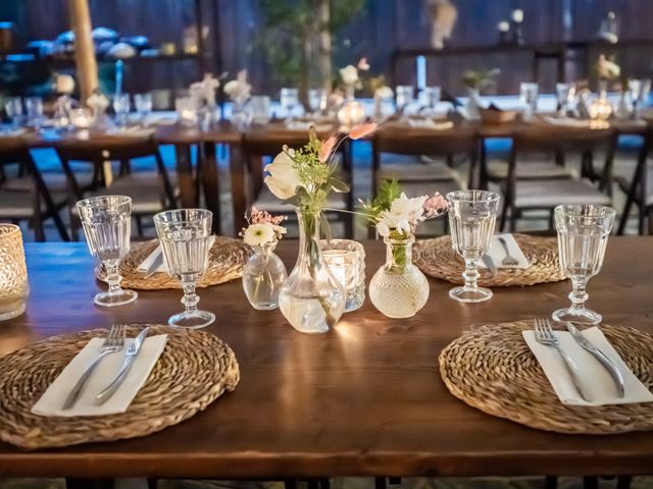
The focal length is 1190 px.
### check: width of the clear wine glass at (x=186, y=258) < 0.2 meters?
yes

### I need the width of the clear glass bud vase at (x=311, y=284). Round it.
Best guess: 0.1 meters.

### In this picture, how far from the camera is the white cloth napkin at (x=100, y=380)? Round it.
It's roughly 1.7 meters from the lens.

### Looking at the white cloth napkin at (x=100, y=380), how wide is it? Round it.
0.1 meters, roughly.

